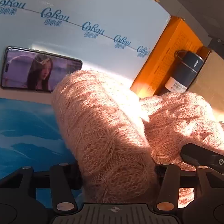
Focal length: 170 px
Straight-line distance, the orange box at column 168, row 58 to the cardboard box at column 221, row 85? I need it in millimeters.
Roughly 273mm in a straight line.
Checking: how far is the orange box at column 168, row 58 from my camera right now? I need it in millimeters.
It's about 482mm away.
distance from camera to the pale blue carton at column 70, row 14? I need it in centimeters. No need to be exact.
Roughly 27cm.
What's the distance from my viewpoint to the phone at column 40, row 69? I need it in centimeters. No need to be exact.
Its depth is about 29cm.
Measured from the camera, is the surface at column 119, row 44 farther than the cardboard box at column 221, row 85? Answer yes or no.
no
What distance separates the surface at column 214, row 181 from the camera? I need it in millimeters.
That's 79mm.
